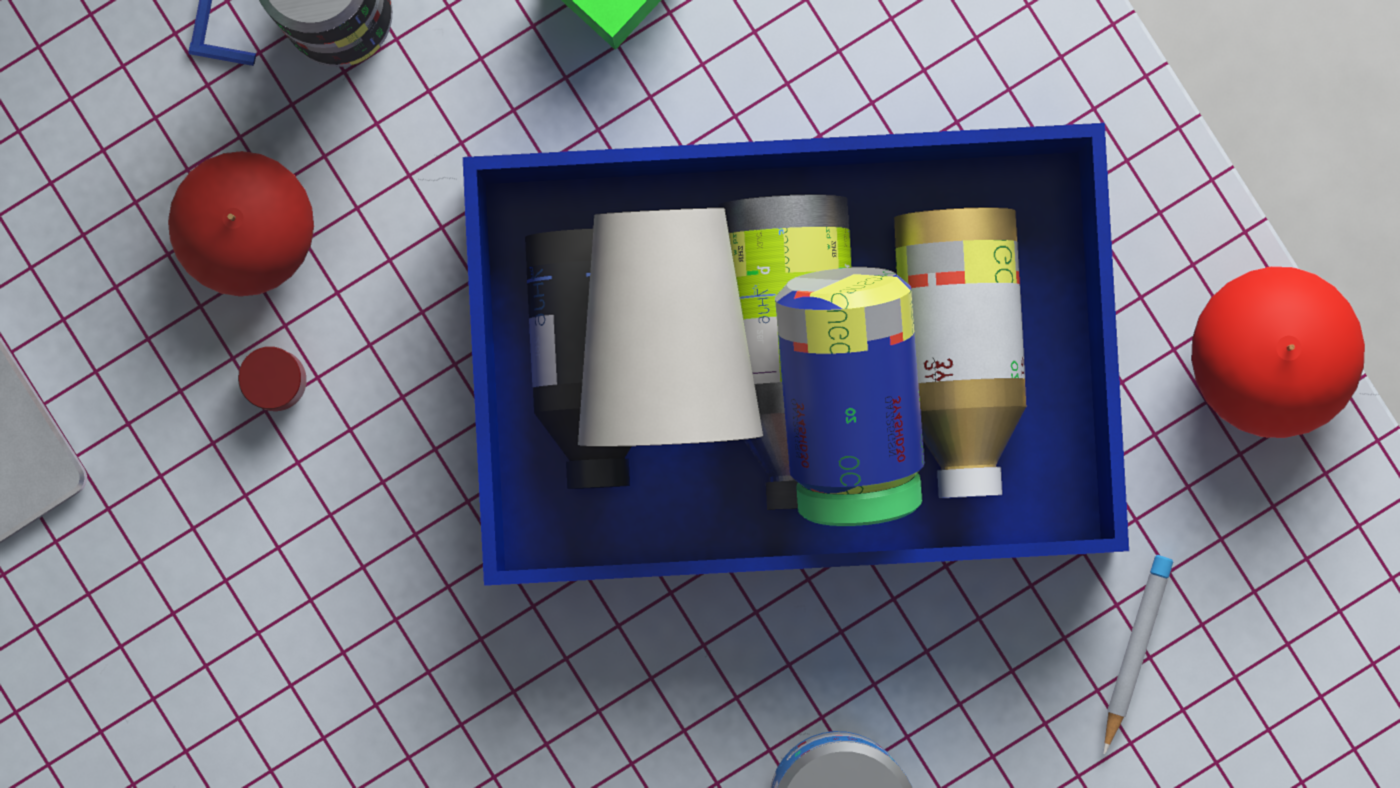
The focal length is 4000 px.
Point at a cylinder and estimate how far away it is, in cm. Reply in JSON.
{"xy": [272, 378], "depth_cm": 191.0}
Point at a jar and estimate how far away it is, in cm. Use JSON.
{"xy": [851, 395], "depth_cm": 180.9}
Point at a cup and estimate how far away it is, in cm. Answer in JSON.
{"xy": [665, 333], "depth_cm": 180.5}
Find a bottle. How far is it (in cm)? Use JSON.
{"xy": [965, 339], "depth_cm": 187.4}
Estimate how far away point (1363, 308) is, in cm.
265.1
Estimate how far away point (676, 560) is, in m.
1.928
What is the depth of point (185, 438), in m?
1.935
